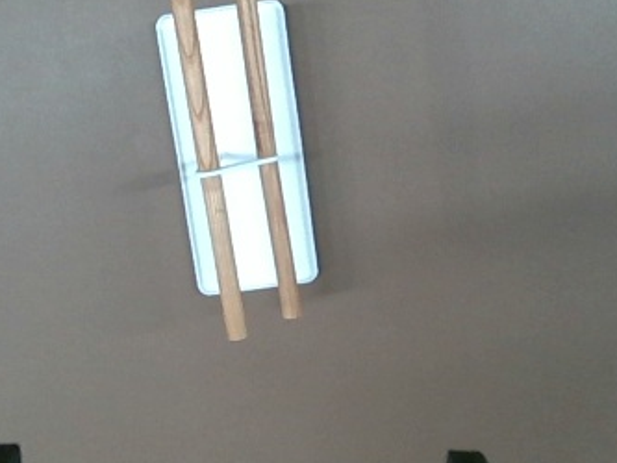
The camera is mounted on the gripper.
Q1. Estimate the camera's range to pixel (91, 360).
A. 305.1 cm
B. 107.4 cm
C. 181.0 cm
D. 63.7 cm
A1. D

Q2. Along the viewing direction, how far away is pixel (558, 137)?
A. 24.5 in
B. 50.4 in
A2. A

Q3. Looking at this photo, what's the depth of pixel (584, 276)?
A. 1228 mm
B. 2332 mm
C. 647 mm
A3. C

